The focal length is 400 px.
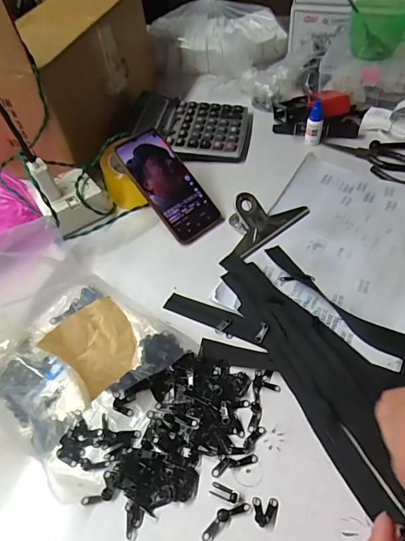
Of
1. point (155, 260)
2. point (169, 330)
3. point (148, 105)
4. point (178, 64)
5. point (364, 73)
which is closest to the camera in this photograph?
point (169, 330)

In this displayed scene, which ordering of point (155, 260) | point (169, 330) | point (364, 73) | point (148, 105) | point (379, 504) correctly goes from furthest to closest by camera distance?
point (148, 105)
point (364, 73)
point (155, 260)
point (169, 330)
point (379, 504)

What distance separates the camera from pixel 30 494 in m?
0.364

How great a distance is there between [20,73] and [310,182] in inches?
16.21

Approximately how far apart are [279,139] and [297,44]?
27.7cm

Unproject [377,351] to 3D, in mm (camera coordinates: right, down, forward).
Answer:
(178, 82, 411)

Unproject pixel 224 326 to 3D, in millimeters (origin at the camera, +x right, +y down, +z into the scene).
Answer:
(24, 63, 455)

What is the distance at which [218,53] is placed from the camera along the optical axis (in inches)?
30.84

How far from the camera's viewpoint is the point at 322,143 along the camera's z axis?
0.655 m

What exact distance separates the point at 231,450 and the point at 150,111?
60.0 cm

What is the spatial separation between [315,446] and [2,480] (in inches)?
11.41

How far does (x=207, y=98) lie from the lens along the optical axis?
812 millimetres

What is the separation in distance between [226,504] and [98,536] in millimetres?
110

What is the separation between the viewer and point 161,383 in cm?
41.8

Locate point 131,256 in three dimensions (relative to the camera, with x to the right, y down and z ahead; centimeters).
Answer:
(-9.5, -1.8, 53.7)

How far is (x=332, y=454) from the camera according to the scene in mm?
364

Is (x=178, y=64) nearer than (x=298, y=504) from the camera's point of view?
No

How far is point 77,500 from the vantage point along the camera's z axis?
0.357 m

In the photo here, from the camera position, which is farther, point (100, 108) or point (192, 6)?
point (192, 6)

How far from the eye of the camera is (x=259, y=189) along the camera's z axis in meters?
0.613

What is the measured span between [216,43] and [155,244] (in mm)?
481

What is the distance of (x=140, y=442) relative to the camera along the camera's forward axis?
1.266 feet

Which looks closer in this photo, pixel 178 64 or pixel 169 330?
pixel 169 330
